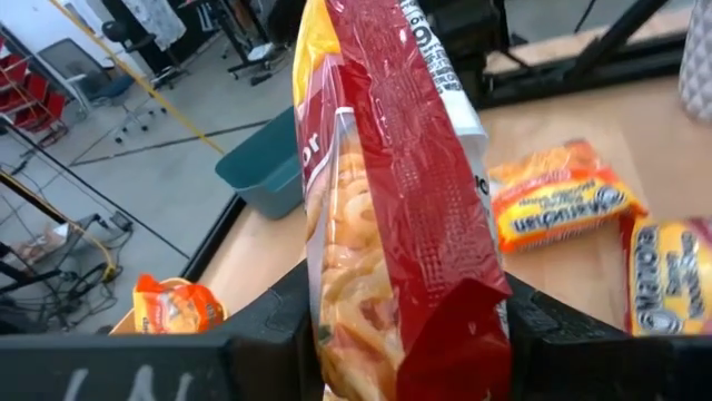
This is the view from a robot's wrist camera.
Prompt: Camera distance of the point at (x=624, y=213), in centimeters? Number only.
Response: 31.3

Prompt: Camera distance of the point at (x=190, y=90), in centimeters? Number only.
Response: 472.5

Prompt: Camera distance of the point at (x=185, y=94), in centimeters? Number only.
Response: 472.6

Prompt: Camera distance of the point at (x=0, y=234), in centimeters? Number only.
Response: 265.7

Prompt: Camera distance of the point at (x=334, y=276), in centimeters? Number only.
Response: 6.3

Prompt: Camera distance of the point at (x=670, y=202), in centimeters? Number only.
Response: 32.7

